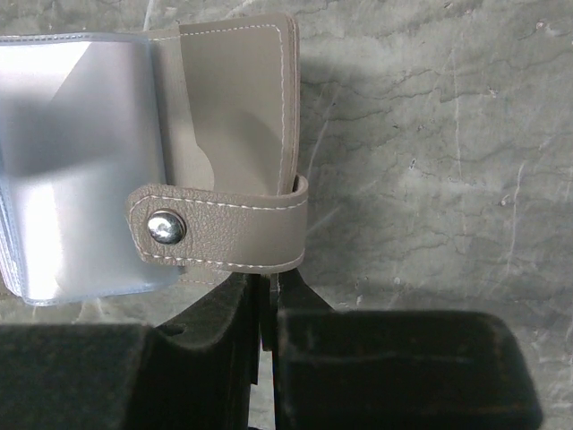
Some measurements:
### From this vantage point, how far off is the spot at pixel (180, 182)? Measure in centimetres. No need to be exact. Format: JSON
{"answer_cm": 16}

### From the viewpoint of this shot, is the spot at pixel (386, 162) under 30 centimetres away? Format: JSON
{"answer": true}

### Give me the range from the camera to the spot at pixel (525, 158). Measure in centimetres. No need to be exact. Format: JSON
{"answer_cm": 12}

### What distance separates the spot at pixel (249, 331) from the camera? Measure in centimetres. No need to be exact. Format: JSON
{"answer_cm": 10}

